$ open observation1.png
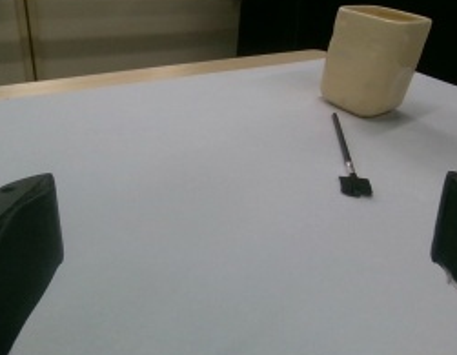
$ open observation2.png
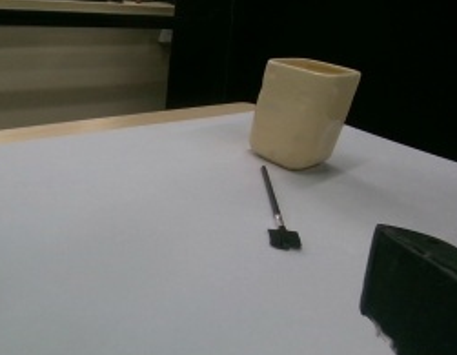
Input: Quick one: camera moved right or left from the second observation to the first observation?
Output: left
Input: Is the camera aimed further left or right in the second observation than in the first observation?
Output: right
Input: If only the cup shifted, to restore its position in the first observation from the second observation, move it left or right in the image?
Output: right
